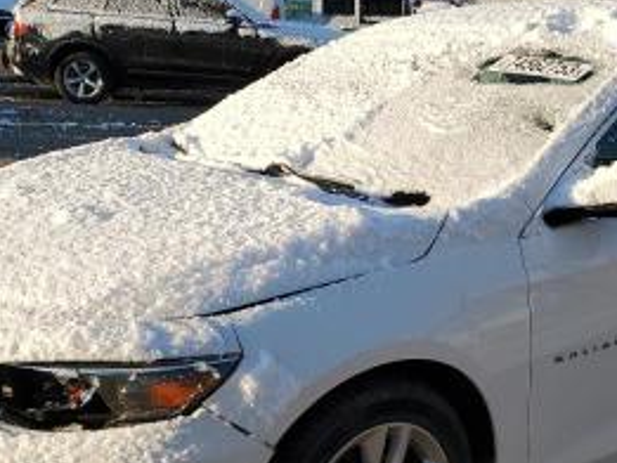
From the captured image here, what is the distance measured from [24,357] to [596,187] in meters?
1.58

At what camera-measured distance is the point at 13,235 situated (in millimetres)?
3117

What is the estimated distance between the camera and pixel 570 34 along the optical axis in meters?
3.96

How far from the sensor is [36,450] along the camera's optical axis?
2.58 metres

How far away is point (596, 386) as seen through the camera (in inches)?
132

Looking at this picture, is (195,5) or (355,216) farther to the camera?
(195,5)

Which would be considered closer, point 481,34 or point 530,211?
point 530,211

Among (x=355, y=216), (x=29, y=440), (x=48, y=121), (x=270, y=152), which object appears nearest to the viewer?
(x=29, y=440)

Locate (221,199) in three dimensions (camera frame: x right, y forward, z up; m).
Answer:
(-0.24, 3.33, 0.08)

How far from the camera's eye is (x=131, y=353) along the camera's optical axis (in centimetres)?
262

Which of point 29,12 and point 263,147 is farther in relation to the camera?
point 29,12

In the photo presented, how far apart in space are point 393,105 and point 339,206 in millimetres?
792

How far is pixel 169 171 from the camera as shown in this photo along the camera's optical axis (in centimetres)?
369

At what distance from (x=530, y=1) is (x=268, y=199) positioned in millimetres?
1646

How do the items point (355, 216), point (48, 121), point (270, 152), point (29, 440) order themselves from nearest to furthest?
point (29, 440), point (355, 216), point (270, 152), point (48, 121)

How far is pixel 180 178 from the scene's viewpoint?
3590 mm

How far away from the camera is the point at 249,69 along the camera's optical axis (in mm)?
16160

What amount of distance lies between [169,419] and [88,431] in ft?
0.57

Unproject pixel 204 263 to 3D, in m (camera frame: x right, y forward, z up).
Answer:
(-0.24, 2.87, -0.08)

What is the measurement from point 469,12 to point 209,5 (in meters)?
12.1

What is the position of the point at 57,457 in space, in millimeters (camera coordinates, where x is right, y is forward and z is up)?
(-536, 2573, -483)

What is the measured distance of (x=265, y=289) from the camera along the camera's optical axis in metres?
2.80

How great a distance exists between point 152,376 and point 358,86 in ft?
5.78
